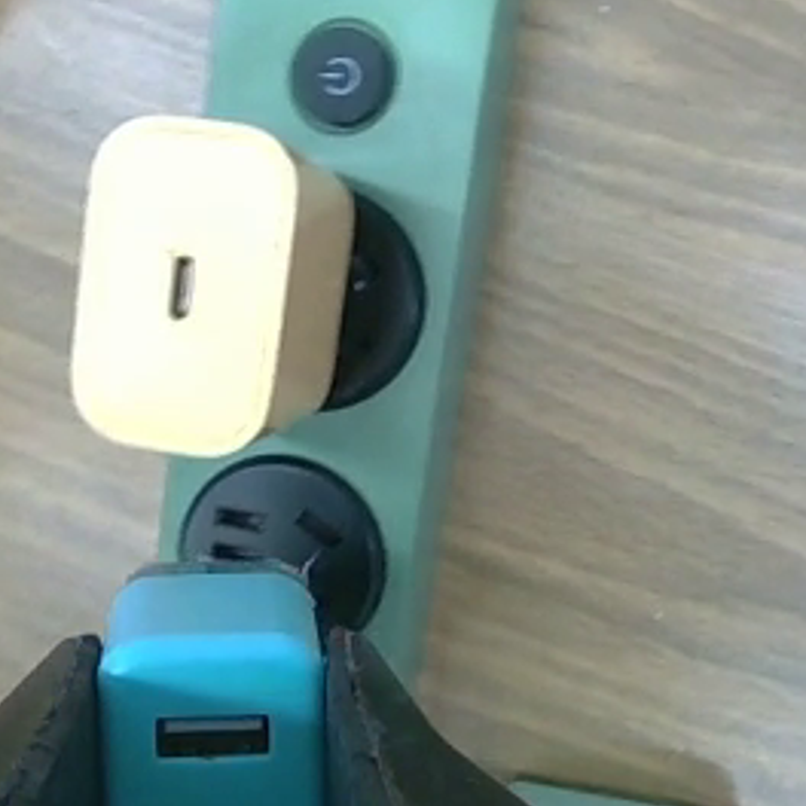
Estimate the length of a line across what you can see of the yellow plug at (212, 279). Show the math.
Real size ≈ 4.2 cm
Opposite edges: (193, 453), (230, 122)
Size in pixels = √((230 − 193)² + (453 − 122)²) = 333 px
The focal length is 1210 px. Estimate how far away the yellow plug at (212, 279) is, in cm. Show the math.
Depth = focal length × real size / size in pixels = 1210 × 4.2 / 333 = 15.3 cm
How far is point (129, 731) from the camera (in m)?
0.127
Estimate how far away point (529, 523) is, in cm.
22.3
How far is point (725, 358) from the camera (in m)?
0.208
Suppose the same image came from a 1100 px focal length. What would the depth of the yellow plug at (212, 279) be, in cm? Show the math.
Depth = focal length × real size / size in pixels = 1100 × 4.2 / 333 = 13.9 cm
